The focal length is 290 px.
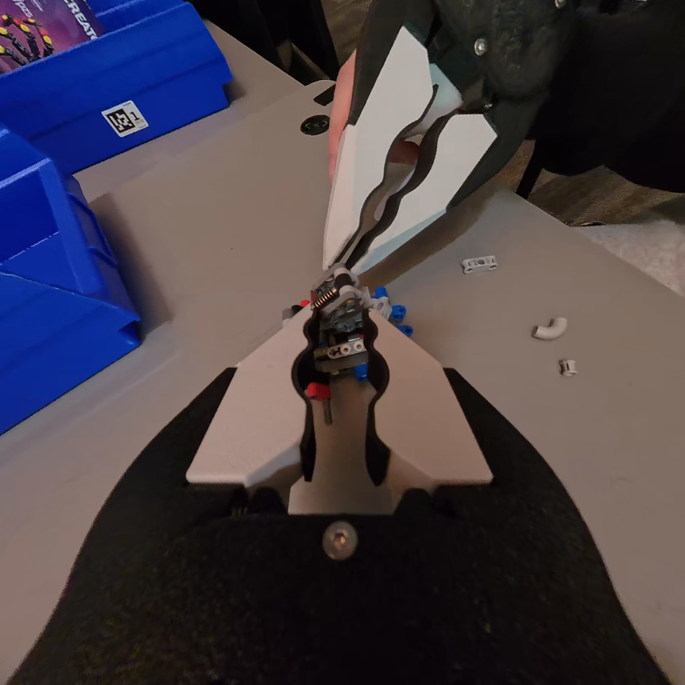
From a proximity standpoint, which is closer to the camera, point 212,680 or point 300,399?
point 212,680

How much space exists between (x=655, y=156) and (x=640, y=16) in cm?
9.6

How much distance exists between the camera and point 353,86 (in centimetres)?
12.3

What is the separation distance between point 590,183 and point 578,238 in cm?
140.4

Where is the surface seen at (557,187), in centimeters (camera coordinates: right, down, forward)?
(89.1, -64.1, 118.9)

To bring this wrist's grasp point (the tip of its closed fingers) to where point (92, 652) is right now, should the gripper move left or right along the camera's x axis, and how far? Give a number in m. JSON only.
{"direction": "left", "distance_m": 0.034}

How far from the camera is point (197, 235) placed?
0.872 ft

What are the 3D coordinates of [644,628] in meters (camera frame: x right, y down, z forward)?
(0.130, 0.123, 0.124)

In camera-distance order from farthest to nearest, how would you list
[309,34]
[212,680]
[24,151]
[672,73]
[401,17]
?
[309,34] → [24,151] → [672,73] → [401,17] → [212,680]

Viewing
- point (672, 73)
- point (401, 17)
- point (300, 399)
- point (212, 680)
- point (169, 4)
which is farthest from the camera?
point (169, 4)

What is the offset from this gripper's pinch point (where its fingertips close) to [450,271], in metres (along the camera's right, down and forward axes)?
(0.080, -0.038, 0.060)

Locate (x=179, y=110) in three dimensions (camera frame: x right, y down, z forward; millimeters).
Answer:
(-220, -313, 388)

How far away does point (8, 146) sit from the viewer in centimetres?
23.7

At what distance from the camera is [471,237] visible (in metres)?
0.222

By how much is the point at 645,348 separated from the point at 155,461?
248 millimetres

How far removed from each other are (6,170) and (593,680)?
42.7 cm

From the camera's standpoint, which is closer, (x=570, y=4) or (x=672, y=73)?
(x=570, y=4)

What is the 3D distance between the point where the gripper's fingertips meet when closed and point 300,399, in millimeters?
76

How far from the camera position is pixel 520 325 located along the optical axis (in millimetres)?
188

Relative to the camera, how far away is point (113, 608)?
43mm

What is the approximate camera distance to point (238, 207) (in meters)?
0.274

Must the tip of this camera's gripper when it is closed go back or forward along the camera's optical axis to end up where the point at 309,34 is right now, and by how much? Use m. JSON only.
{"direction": "forward", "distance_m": 0.578}

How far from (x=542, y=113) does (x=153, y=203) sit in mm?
346

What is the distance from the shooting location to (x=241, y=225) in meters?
0.263

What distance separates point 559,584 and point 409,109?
16.5cm

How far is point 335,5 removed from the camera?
7.137 feet

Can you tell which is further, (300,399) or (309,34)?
(309,34)
